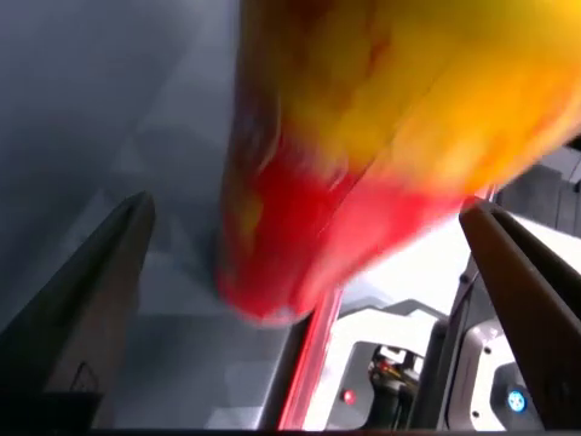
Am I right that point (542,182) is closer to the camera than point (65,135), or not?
Nope.

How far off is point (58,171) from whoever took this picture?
Estimated at 23.5 centimeters.

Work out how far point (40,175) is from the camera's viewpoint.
The camera is 23.2 centimeters from point (40,175).

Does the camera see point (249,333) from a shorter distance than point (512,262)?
Nope.

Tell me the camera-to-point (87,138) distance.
Roughly 24.6 centimeters.

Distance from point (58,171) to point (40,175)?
The distance is about 1.0 centimeters.

